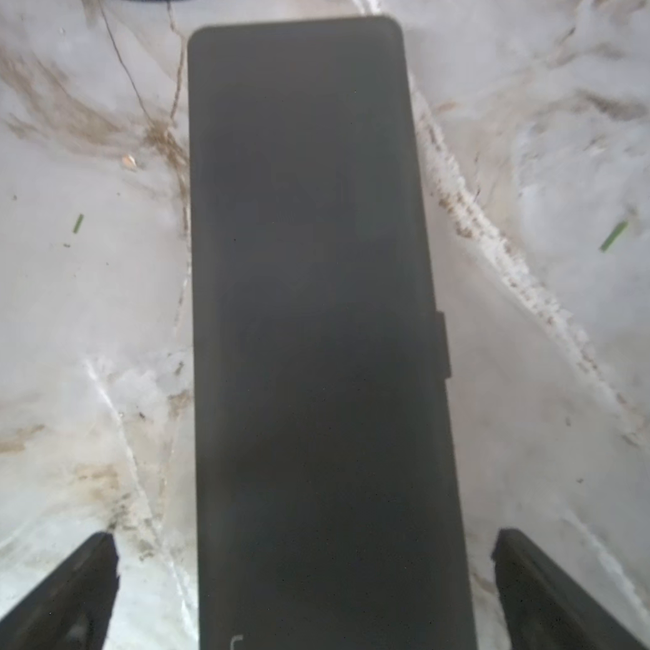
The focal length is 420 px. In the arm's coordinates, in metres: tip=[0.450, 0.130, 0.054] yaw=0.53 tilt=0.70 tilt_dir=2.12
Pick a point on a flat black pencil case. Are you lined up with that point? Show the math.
Flat black pencil case: pixel (320, 331)
Where the gripper would land if lowered straight down: (310, 541)
Error right in the picture ≈ 0.002 m
Error up in the picture ≈ 0.050 m
Picture right, in the arm's axes = (cos(yaw), sin(yaw)) = (cos(0.53), sin(0.53)) = (0.863, 0.506)
Picture up, in the arm's axes = (-sin(yaw), cos(yaw)) = (-0.506, 0.863)
Move = error right · picture right + error up · picture up = 0.002 · (0.863, 0.506) + 0.050 · (-0.506, 0.863) = (-0.024, 0.044) m
Target = tip + move = (0.450, 0.130) + (-0.024, 0.044) = (0.426, 0.174) m
Length of the move = √((-0.024)² + 0.044²) = 0.050 m
Lined up (within 0.02 m)? 0.050 ≥ 0.02, so no
